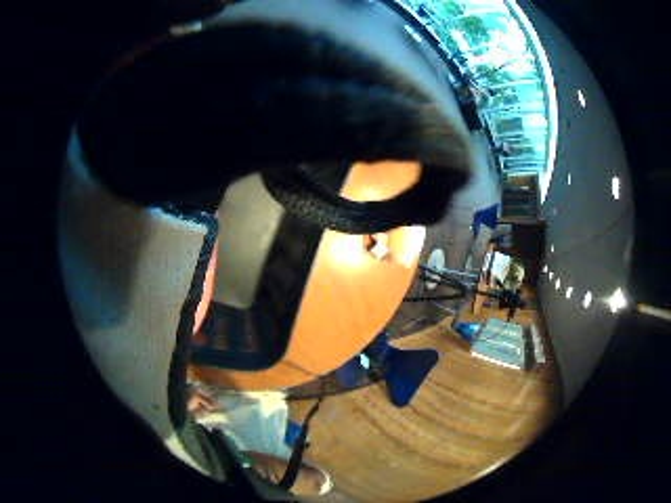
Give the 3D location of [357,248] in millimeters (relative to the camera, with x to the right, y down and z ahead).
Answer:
(41, 15, 380)

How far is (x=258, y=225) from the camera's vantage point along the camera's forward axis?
10.85 inches

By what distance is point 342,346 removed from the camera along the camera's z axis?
0.387m

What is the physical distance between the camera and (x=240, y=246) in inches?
10.28

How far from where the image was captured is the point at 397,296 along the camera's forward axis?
476 millimetres

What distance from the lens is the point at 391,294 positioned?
462mm

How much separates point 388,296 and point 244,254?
0.405m

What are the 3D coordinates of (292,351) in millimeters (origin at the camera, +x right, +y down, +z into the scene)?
(-111, 252, 312)

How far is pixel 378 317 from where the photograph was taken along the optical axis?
0.444 meters

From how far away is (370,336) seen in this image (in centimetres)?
43.7

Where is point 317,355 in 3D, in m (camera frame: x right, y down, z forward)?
(-0.058, 0.288, 0.346)

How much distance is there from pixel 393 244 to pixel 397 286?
0.167 meters

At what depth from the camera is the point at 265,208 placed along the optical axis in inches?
10.99

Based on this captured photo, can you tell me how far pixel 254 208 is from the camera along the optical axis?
271 mm
